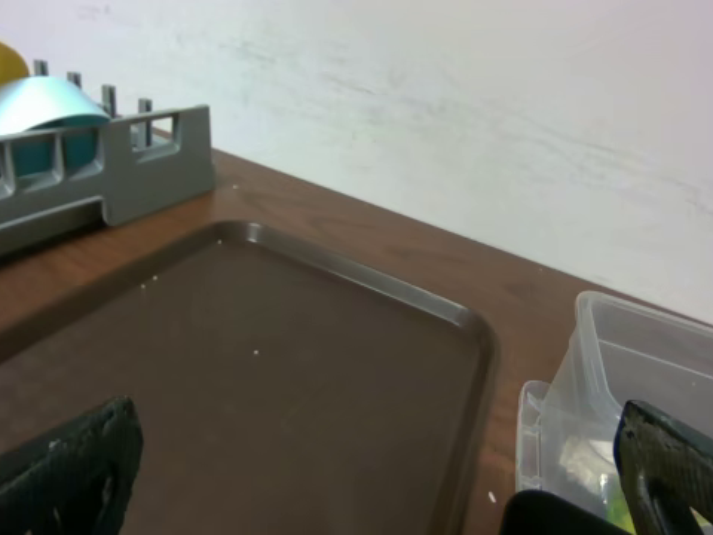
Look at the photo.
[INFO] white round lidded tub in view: No.
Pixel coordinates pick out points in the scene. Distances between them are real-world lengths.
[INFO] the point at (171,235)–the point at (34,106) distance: 15.2 centimetres.
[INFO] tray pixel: (228,372)
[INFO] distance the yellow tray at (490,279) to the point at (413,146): No yellow tray visible.
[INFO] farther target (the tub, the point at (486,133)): The point at (486,133).
